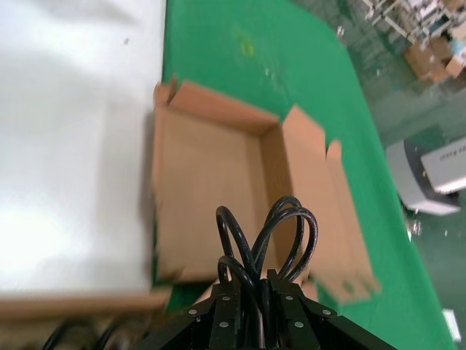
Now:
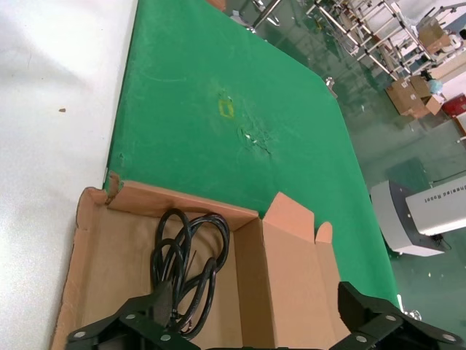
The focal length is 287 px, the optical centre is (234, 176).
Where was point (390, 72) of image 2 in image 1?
[407, 35]
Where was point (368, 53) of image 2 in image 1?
[384, 16]
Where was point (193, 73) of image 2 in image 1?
[218, 19]
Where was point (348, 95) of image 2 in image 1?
[364, 62]
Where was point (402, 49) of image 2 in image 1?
[421, 11]
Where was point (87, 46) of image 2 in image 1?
out of view
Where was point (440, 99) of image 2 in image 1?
[461, 61]
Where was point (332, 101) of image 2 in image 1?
[342, 51]
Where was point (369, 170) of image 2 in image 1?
[385, 134]
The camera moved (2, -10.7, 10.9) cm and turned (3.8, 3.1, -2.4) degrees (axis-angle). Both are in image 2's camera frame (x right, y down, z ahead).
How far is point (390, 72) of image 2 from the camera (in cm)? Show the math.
Same point in image 1: (407, 35)
Lens distortion: small
Corrected for the turn = (407, 35) rotated by (-3.8, -3.1, 2.4) degrees = (387, 68)
Parallax in y = 68 - 72 = -4 px, too small to triangulate
Estimated depth ≈ 485.6 cm
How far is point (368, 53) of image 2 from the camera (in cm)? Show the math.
Same point in image 1: (384, 16)
Lens distortion: small
Corrected for the turn = (384, 16) rotated by (-3.8, -3.1, 2.4) degrees = (366, 49)
Parallax in y = 49 - 53 = -4 px, too small to triangulate
Estimated depth ≈ 445.9 cm
